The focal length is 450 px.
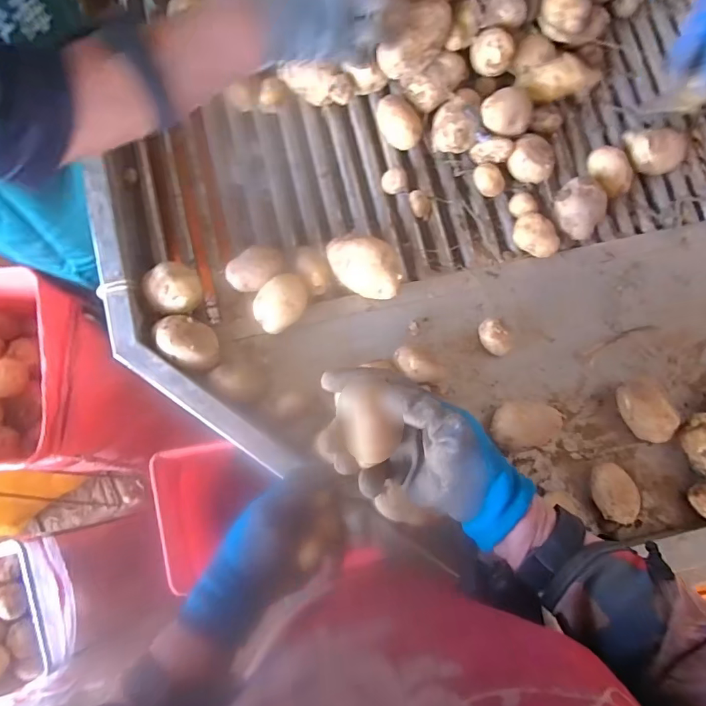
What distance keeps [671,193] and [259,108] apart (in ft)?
1.810

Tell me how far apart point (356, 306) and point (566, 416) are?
0.292 metres

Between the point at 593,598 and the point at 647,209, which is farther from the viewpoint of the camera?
the point at 647,209

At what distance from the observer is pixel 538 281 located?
0.563 m

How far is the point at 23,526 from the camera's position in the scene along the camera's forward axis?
3.624 feet

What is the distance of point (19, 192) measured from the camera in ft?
1.743

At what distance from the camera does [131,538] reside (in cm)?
88.3

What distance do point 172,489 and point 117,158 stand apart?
1.475ft

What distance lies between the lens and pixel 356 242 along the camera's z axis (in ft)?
1.666

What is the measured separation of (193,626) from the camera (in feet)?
1.039

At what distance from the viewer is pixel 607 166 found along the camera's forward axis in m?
0.563

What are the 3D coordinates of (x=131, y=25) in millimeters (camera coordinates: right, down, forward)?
(-168, -248, 369)

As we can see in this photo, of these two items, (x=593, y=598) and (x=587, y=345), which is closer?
(x=593, y=598)

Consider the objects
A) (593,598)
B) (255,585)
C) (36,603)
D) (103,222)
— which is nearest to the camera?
(593,598)

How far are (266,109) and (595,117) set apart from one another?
0.439 m

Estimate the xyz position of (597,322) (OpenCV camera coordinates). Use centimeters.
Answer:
(31.2, -3.7, 56.0)

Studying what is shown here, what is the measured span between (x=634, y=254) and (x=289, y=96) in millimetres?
486

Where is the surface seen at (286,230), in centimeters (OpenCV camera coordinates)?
(-8.1, -15.0, 57.7)

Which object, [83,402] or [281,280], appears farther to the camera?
[83,402]

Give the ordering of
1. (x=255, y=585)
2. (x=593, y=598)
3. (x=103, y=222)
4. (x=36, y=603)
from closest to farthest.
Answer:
(x=593, y=598)
(x=255, y=585)
(x=103, y=222)
(x=36, y=603)

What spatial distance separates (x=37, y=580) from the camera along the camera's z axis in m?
0.584

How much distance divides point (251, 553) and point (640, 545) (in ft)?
1.421

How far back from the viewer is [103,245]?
50.5cm
